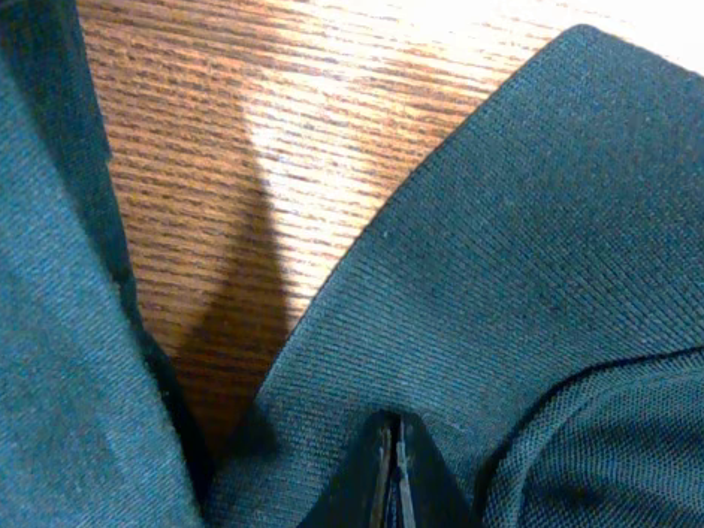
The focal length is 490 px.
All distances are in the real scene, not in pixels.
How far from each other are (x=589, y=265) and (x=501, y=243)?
0.017m

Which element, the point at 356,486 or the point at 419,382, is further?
the point at 419,382

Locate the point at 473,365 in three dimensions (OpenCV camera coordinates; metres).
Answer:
(0.024, 0.020, 0.092)

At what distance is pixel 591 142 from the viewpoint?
0.287 feet

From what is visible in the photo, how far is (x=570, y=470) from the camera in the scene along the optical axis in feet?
0.317

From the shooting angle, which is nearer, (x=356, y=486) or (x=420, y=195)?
(x=356, y=486)

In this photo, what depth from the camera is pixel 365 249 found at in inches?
3.67

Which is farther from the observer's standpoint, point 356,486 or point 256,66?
point 256,66

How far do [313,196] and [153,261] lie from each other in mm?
32

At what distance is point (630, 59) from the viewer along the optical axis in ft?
0.286

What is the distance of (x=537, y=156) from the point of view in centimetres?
8.9

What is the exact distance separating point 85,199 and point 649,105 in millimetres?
103

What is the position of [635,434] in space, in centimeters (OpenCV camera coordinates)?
(5.9, 3.6, 9.5)

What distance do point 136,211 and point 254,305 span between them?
0.088 feet

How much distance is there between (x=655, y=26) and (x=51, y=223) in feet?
0.376

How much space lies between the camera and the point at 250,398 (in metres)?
0.098

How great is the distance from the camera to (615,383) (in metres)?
0.091

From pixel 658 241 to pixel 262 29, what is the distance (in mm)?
82

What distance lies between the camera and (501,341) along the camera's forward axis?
3.60 inches

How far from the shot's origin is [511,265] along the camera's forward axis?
89 millimetres

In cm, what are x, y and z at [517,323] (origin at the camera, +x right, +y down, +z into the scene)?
(3.2, 1.1, 9.0)
